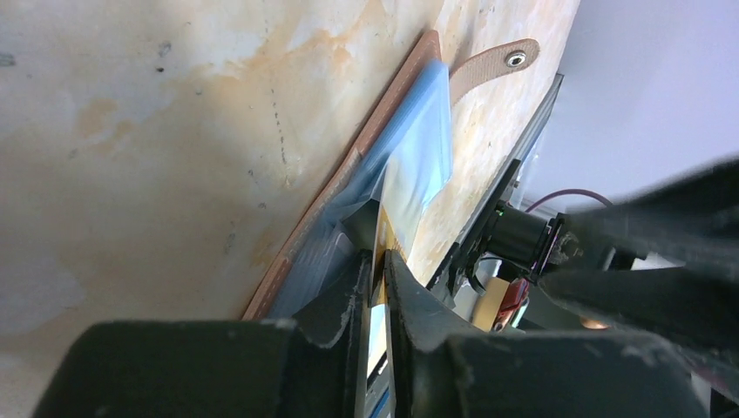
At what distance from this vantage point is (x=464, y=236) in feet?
1.303

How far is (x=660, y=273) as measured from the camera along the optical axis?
0.519 ft

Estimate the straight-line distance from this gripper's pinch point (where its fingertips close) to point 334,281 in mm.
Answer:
44

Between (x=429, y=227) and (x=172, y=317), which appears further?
(x=429, y=227)

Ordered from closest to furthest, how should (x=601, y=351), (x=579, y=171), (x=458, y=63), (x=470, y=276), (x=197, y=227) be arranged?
(x=601, y=351) → (x=197, y=227) → (x=458, y=63) → (x=470, y=276) → (x=579, y=171)

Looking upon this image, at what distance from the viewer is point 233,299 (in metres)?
0.109

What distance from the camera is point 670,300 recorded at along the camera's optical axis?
14.4 centimetres

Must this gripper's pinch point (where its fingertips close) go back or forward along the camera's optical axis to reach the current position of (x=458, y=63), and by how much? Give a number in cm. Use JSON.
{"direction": "forward", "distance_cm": 3.9}

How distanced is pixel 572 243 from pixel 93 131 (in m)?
0.418

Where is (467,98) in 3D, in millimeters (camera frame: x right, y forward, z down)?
(55, 223, -66)

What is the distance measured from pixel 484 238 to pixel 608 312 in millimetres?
296

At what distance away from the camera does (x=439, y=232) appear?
297 mm

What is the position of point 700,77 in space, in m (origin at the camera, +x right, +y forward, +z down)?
(0.445, 0.510, -0.180)

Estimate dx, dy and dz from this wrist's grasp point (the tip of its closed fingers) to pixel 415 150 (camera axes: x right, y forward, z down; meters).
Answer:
(0.016, 0.003, -0.043)

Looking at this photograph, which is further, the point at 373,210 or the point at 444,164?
the point at 444,164

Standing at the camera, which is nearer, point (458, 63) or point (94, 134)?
point (94, 134)

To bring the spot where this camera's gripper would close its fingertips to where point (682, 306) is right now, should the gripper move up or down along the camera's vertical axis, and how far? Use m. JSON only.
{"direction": "down", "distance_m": 0.018}

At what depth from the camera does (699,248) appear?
122 mm

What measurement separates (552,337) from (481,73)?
0.183 m

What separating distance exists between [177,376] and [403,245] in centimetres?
15.9

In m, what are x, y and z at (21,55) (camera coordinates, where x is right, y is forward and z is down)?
(-0.047, 0.050, -0.021)

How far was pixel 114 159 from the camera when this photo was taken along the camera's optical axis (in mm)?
65

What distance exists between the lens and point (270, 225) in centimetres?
11.0

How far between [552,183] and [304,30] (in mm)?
760

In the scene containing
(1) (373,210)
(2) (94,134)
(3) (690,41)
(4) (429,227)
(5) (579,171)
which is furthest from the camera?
(5) (579,171)

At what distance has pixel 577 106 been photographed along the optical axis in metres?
0.626

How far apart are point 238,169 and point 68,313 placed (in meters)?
0.043
